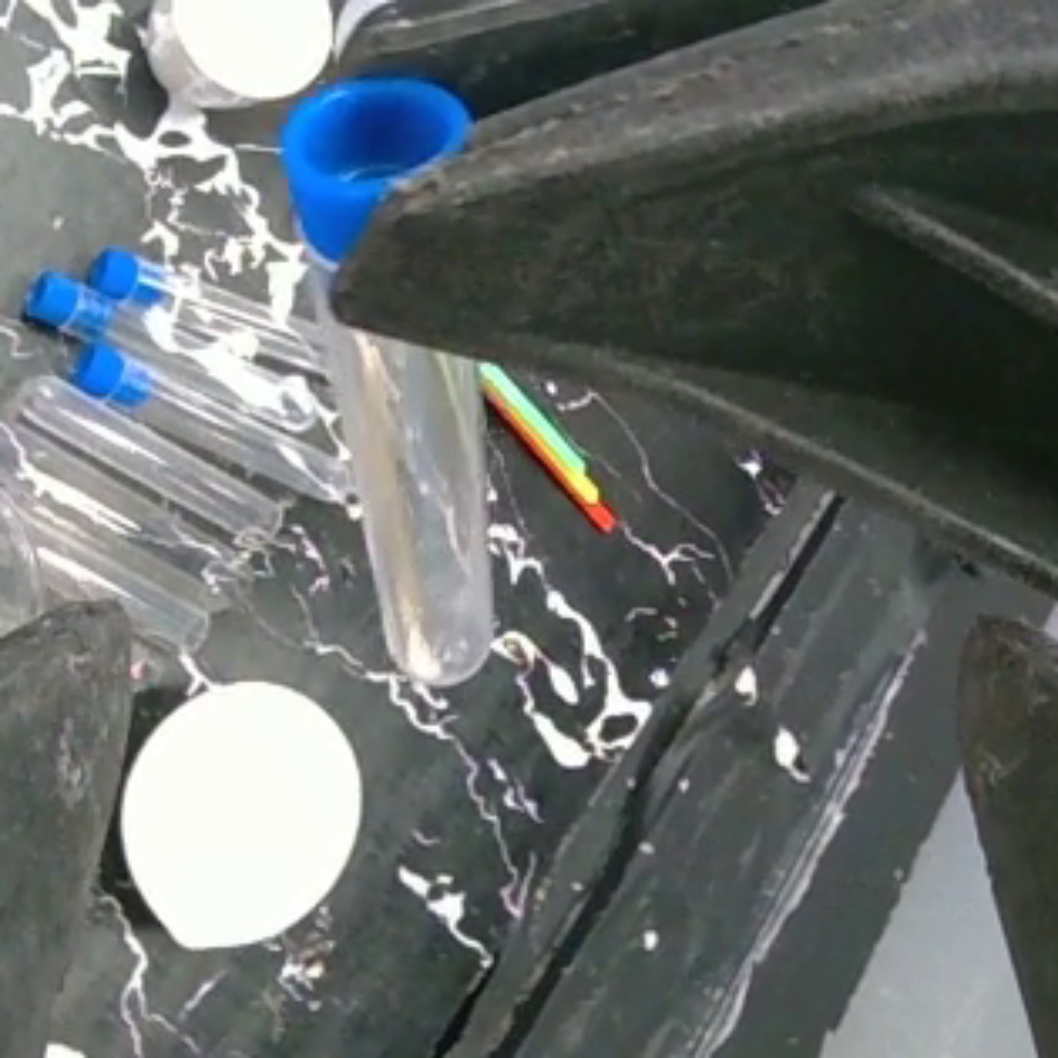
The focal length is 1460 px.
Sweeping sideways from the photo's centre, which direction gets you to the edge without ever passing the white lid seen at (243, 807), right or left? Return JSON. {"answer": "right"}
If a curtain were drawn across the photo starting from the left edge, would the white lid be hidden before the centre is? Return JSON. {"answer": "yes"}
